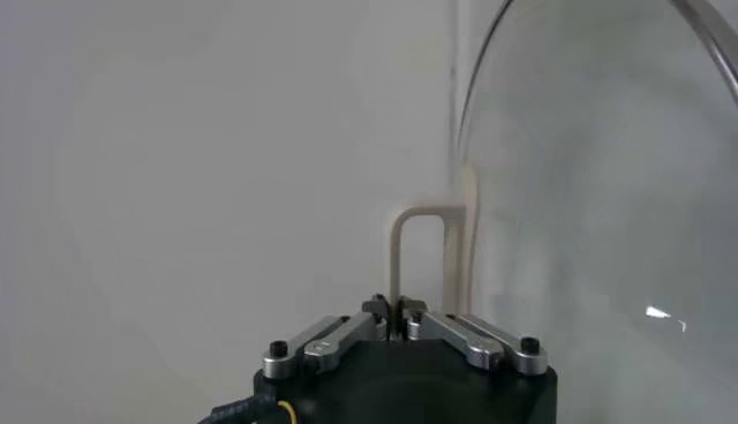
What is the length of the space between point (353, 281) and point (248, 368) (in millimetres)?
240

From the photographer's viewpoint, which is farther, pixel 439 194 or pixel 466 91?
pixel 439 194

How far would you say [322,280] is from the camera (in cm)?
60.4

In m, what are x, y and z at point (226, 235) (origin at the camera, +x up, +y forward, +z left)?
(-0.031, 0.585, 0.226)

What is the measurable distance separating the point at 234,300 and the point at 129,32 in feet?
1.355

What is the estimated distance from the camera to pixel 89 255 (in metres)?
0.593

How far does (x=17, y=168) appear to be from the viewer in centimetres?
55.6

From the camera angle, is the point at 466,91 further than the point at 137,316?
No

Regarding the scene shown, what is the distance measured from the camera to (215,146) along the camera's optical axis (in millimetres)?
552

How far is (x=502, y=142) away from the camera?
1.153ft

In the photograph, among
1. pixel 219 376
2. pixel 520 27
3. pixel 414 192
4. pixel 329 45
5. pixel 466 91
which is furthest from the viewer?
pixel 219 376

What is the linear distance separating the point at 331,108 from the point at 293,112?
5.5 cm

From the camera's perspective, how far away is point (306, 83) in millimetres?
533

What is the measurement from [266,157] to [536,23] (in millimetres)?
402

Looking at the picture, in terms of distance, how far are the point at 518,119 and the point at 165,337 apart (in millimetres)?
631

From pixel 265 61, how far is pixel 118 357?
1.805 feet

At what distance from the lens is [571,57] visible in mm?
224

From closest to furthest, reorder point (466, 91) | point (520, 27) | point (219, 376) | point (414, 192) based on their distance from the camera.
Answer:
point (520, 27) → point (466, 91) → point (414, 192) → point (219, 376)

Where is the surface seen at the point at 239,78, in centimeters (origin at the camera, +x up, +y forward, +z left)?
(19.2, 53.0, 18.7)

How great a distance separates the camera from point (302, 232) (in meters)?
0.585

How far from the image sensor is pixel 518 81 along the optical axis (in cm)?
30.2

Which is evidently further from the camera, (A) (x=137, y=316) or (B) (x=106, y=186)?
(A) (x=137, y=316)

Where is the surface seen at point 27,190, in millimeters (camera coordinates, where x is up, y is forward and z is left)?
(38, 566, 521)
